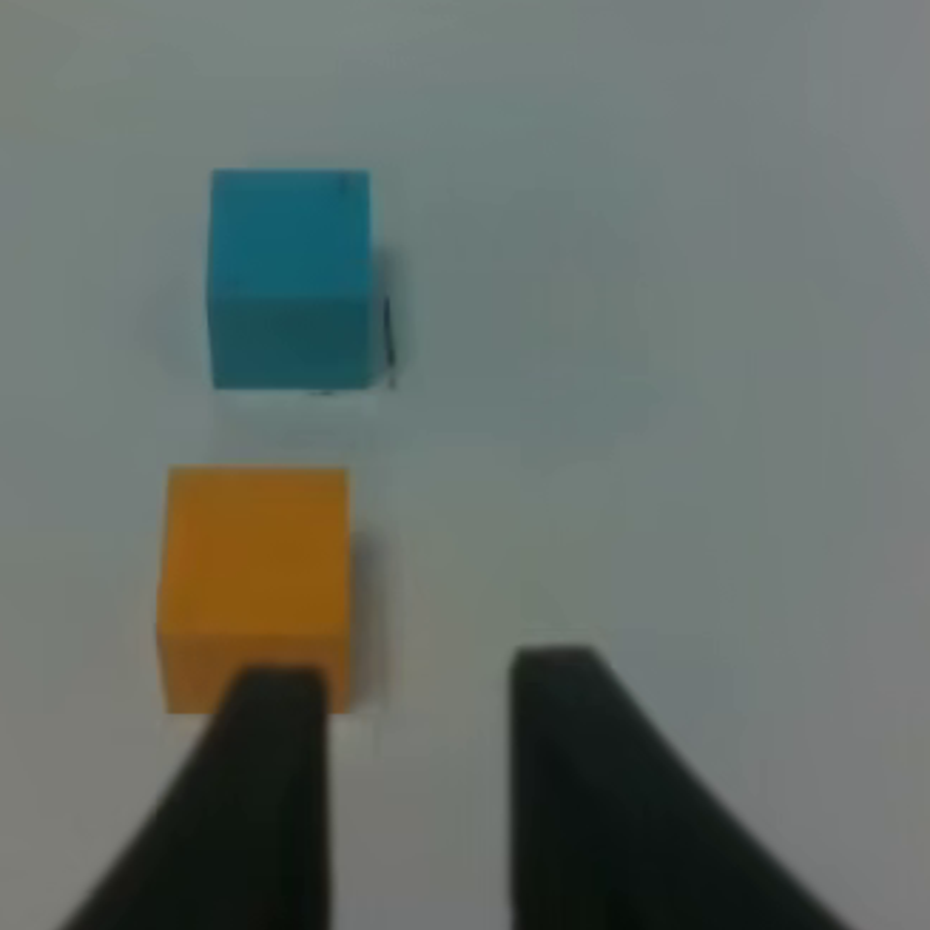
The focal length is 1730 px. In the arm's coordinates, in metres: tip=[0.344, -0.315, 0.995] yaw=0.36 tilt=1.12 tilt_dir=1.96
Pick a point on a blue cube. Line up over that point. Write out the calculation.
Blue cube: at (291, 288)
Where the gripper would land: below the picture
Offset right in the picture: about -0.015 m
Offset up in the picture: about 0.221 m
Picture right, in the arm's axes = (cos(yaw), sin(yaw)) = (cos(0.36), sin(0.36)) = (0.936, 0.352)
Picture up, in the arm's axes = (-sin(yaw), cos(yaw)) = (-0.352, 0.936)
Move = offset right * picture right + offset up * picture up = -0.015 * (0.936, 0.352) + 0.221 * (-0.352, 0.936) = (-0.092, 0.202) m
Target = tip + move = (0.344, -0.315) + (-0.092, 0.202) = (0.252, -0.113) m
Distance to move = sqrt((-0.092)^2 + 0.202^2) = 0.222 m
Lined up before the move (within 0.02 m)? 0.222 >= 0.02, so no
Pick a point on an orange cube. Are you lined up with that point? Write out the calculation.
Orange cube: at (260, 538)
Where the gripper would land: below the picture
Offset right in the picture: about -0.022 m
Offset up in the picture: about 0.152 m
Picture right, in the arm's axes = (cos(yaw), sin(yaw)) = (cos(0.36), sin(0.36)) = (0.936, 0.352)
Picture up, in the arm's axes = (-sin(yaw), cos(yaw)) = (-0.352, 0.936)
Move = offset right * picture right + offset up * picture up = -0.022 * (0.936, 0.352) + 0.152 * (-0.352, 0.936) = (-0.074, 0.135) m
Target = tip + move = (0.344, -0.315) + (-0.074, 0.135) = (0.270, -0.180) m
Distance to move = sqrt((-0.074)^2 + 0.135^2) = 0.154 m
Lined up (within 0.02 m)? 0.154 >= 0.02, so no
